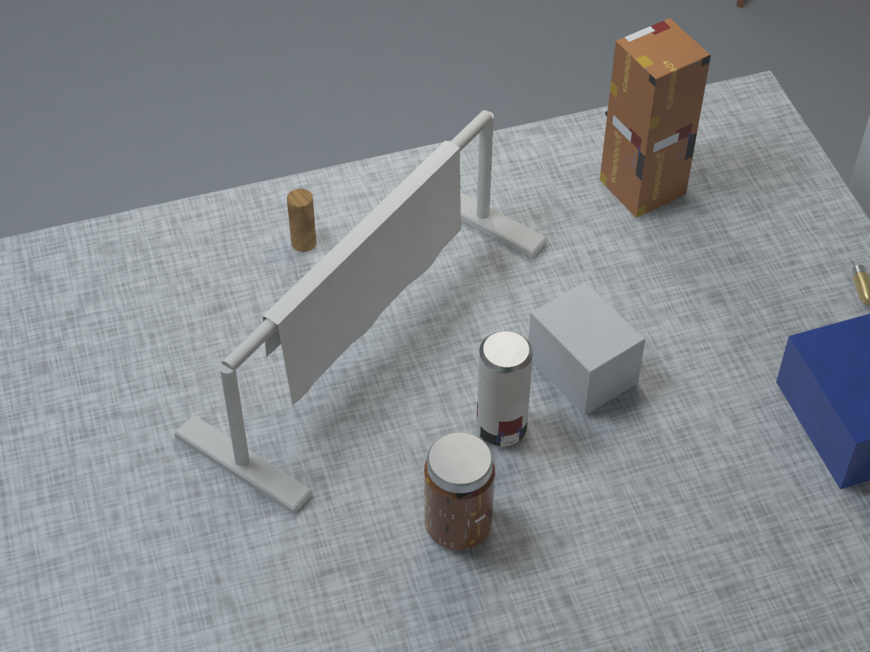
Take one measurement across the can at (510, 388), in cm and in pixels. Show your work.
Actual span ≈ 5.1 cm
Endpoints: (477, 387), (529, 390)
Span in the image = √((529 − 477)² + (390 − 387)²) = 52 px
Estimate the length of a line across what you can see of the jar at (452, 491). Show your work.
Actual span ≈ 6.6 cm
Endpoints: (424, 491), (494, 491)
Span in the image = 494 − 424 = 70 px
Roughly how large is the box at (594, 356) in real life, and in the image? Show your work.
Actual span ≈ 12.6 cm
Endpoints: (544, 305), (626, 389)
Span in the image = √((626 − 544)² + (389 − 305)²) = 117 px
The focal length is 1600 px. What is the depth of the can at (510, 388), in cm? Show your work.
Depth = focal length × actual span ÷ span in the image = 1600 × 5.1 ÷ 52 = 156.9 cm
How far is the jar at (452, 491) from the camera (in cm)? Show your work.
Depth = focal length × actual span ÷ span in the image = 1600 × 6.6 ÷ 70 = 150.9 cm
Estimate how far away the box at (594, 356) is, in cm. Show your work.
Depth = focal length × actual span ÷ span in the image = 1600 × 12.6 ÷ 117 = 172.3 cm
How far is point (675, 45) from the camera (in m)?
1.741
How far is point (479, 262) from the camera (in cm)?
183.0
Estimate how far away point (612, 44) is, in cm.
327.6
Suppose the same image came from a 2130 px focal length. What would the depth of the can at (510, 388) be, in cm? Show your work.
Depth = focal length × actual span ÷ span in the image = 2130 × 5.1 ÷ 52 = 208.9 cm
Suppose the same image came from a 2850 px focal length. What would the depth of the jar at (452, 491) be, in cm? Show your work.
Depth = focal length × actual span ÷ span in the image = 2850 × 6.6 ÷ 70 = 268.7 cm
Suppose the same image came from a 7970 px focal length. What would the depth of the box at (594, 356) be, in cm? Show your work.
Depth = focal length × actual span ÷ span in the image = 7970 × 12.6 ÷ 117 = 858.3 cm
